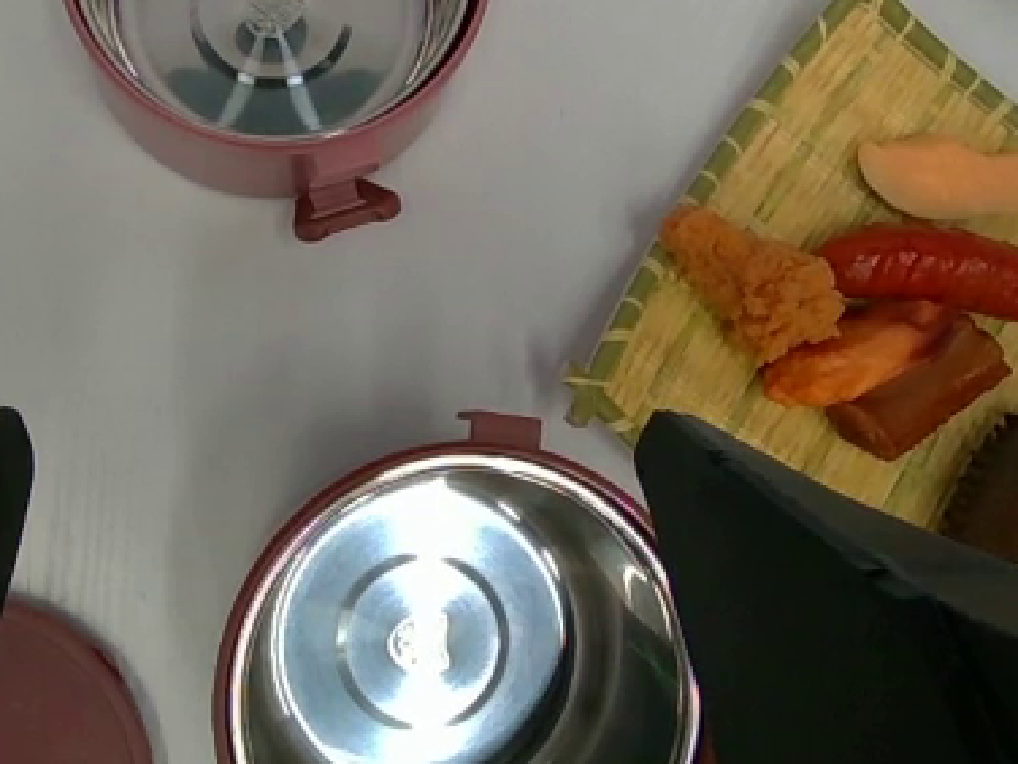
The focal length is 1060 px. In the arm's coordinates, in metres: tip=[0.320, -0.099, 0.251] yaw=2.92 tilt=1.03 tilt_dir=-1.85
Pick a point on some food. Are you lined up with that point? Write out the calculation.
Food: pixel (770, 291)
Where the gripper would land if lowered straight down: (286, 468)
Error right in the picture ~ 0.168 m
Error up in the picture ~ 0.063 m
Picture right, in the arm's axes = (cos(yaw), sin(yaw)) = (cos(2.92), sin(2.92)) = (-0.976, 0.220)
Picture up, in the arm's axes = (-sin(yaw), cos(yaw)) = (-0.220, -0.976)
Move = error right * picture right + error up * picture up = 0.168 * (-0.976, 0.220) + 0.063 * (-0.220, -0.976) = (-0.178, -0.025) m
Target = tip + move = (0.320, -0.099) + (-0.178, -0.025) = (0.142, -0.124) m
Length of the move = sqrt((-0.178)**2 + (-0.025)**2) = 0.180 m
Lined up (within 0.02 m)? 0.180 >= 0.02, so no
